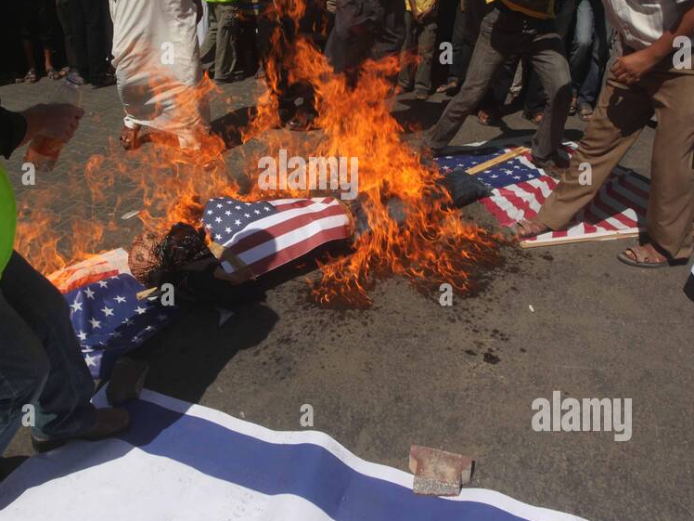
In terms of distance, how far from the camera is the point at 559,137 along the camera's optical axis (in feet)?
18.5

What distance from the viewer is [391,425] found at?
3.04 metres

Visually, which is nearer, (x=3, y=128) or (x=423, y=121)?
(x=3, y=128)

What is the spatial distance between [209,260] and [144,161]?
269 centimetres

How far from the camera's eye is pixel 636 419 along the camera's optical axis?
10.3 ft

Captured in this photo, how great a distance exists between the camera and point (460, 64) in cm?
786

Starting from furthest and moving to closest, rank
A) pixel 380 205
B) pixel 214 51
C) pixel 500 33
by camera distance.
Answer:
1. pixel 214 51
2. pixel 500 33
3. pixel 380 205

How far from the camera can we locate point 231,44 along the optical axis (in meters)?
8.62

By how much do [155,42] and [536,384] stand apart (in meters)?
4.76

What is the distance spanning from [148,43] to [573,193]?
4.24 meters

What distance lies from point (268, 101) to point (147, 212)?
2.99 m

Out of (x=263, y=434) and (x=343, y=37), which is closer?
(x=263, y=434)

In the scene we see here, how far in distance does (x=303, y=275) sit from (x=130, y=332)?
1.28 m

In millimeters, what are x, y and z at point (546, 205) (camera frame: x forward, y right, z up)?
(4787, 1589, 451)

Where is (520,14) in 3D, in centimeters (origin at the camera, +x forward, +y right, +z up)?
(513, 152, 218)

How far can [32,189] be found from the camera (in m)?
5.25

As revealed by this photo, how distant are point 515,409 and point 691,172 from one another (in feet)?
7.28

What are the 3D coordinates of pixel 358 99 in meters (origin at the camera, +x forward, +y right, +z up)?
(5.98, 0.11, 1.67)

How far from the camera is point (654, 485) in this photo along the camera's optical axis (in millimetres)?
2779

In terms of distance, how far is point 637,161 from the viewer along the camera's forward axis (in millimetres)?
6053

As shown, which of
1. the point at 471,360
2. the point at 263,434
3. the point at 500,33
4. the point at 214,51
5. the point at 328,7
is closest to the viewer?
the point at 263,434

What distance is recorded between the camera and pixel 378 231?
4349 millimetres
